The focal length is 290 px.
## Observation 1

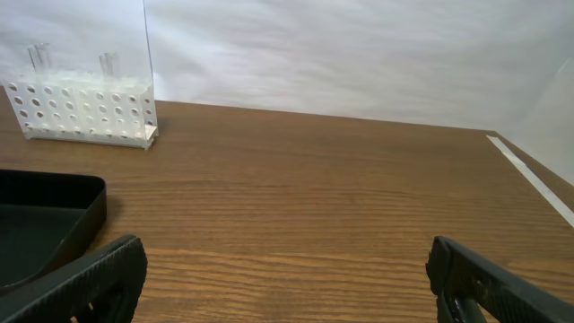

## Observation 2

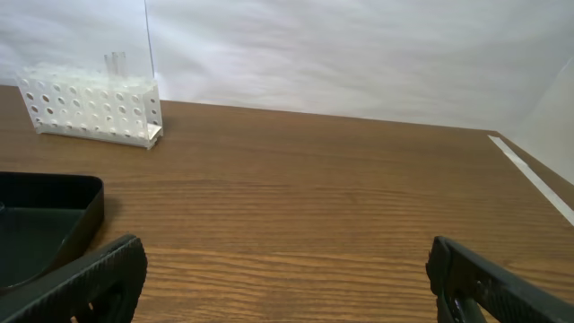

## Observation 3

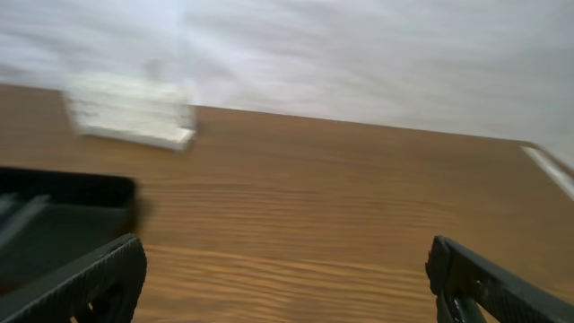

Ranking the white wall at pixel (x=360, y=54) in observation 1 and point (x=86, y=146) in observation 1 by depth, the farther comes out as the white wall at pixel (x=360, y=54) in observation 1.
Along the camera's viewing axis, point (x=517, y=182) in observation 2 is 49.4 cm out.
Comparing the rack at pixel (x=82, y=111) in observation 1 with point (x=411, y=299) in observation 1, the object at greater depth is the rack at pixel (x=82, y=111) in observation 1.
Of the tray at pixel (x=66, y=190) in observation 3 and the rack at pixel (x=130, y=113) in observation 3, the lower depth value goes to the tray.
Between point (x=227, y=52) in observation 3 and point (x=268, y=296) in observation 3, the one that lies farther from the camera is point (x=227, y=52) in observation 3.
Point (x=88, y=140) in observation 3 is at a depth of 45.7 cm.
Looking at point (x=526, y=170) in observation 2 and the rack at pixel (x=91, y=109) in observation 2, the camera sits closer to the rack at pixel (x=91, y=109) in observation 2.
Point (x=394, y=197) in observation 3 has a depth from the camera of 41.7 cm.
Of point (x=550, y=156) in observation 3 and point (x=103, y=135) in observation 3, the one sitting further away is point (x=550, y=156) in observation 3.
